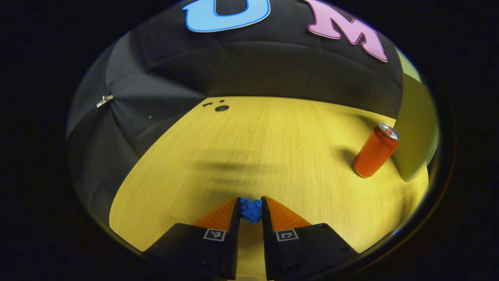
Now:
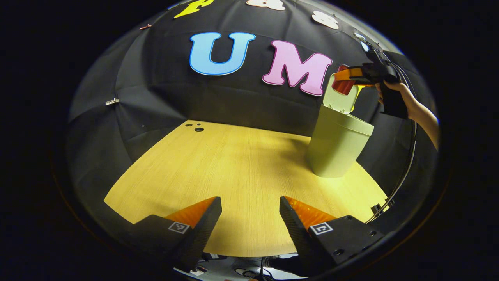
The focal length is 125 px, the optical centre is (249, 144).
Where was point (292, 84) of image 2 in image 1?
[352, 41]
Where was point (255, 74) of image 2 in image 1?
[293, 23]
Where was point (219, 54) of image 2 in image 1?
[230, 4]
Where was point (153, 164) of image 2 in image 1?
[148, 179]
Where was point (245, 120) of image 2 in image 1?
[293, 89]
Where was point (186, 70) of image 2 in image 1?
[186, 35]
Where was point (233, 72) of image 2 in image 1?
[258, 21]
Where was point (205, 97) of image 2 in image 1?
[224, 61]
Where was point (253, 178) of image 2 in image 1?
[327, 205]
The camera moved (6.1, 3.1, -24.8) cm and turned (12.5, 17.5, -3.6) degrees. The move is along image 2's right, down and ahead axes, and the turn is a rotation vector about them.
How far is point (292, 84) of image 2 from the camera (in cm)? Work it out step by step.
Same point in image 1: (352, 41)
Lens distortion: too large to triangulate
Depth by eye ≈ 55.1 cm
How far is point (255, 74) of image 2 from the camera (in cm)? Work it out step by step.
Same point in image 1: (293, 23)
Lens distortion: too large to triangulate
Depth by eye ≈ 53.9 cm
